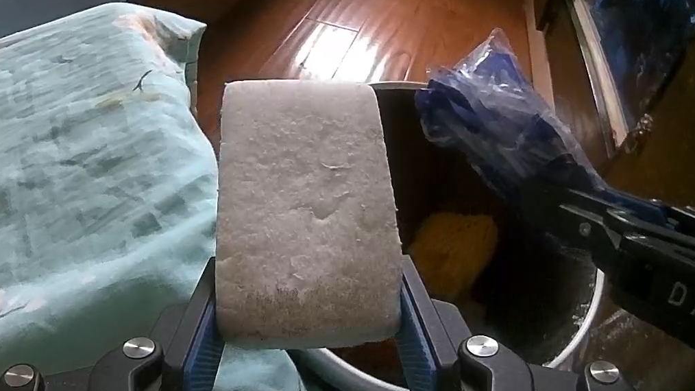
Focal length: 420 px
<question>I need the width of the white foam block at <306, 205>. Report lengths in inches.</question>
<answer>Best guess: 2 in.</answer>
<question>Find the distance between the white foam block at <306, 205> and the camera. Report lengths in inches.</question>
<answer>About 4 in.</answer>
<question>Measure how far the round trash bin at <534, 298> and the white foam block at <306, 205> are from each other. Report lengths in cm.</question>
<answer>Close to 21 cm.</answer>
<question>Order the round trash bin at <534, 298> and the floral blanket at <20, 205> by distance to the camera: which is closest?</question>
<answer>The floral blanket sits closer.</answer>
